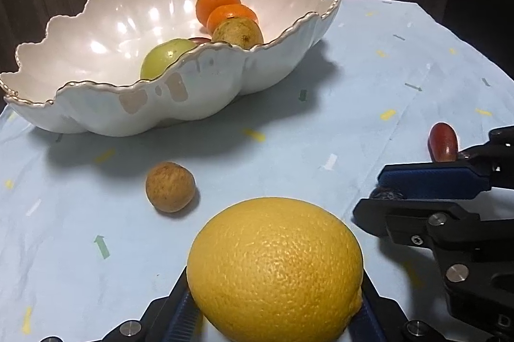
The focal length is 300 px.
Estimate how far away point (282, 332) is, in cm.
7.3
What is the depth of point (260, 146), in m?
0.172
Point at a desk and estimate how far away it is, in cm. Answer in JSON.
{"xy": [325, 120], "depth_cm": 18.7}
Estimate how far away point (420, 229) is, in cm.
10.4
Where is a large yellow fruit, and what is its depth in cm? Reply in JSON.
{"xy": [274, 276], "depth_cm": 7.4}
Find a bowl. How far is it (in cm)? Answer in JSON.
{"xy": [229, 82], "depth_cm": 14.0}
